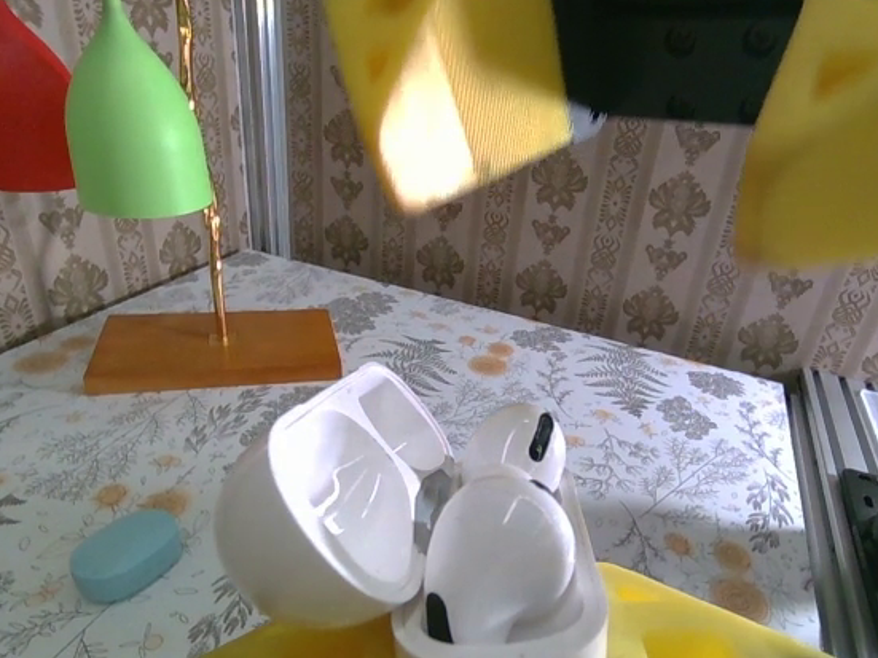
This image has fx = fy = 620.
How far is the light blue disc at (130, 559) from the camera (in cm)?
38.2
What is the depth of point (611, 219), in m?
0.731
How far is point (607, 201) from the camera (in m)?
0.724
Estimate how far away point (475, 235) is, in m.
0.797
